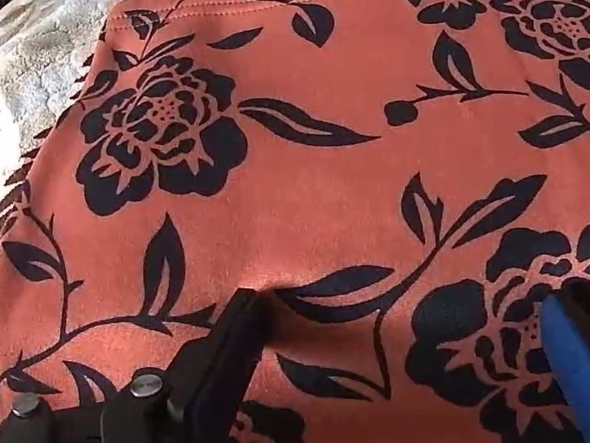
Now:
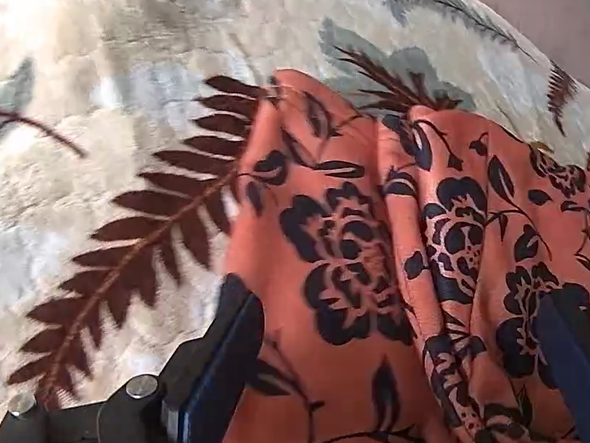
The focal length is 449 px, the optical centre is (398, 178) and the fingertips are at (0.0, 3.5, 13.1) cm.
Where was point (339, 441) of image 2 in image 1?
[97, 328]
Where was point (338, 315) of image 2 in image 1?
[109, 182]
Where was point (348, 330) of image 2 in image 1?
[121, 195]
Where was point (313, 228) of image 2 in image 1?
[113, 112]
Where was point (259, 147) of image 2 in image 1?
[91, 78]
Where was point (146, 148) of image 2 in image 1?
[28, 136]
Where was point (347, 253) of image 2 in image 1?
[136, 116]
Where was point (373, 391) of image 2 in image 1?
[144, 262]
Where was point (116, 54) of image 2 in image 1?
[10, 89]
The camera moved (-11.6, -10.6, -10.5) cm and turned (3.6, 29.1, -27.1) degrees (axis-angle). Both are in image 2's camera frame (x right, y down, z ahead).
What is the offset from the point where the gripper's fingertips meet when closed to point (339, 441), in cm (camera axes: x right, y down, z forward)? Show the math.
In image 1: (97, 328)
Lens distortion: too large to triangulate
Estimated depth ≈ 14.8 cm
Right of the camera ≈ -2.2 cm
Down from the camera ≈ 10.0 cm
From the fingertips = (right, down, depth) − fingertips = (-2.2, 10.0, 14.8) − (0.0, 3.5, 13.1) = (-2.2, 6.5, 1.7) cm
Between the fingers? no
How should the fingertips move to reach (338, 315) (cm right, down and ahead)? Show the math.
In image 1: (109, 182)
Lens distortion: too large to triangulate
Estimated depth ≈ 17.6 cm
Right of the camera ≈ -2.4 cm
Down from the camera ≈ 5.6 cm
From the fingertips = (right, down, depth) − fingertips = (-2.4, 5.6, 17.6) − (0.0, 3.5, 13.1) = (-2.4, 2.1, 4.5) cm
Between the fingers? no
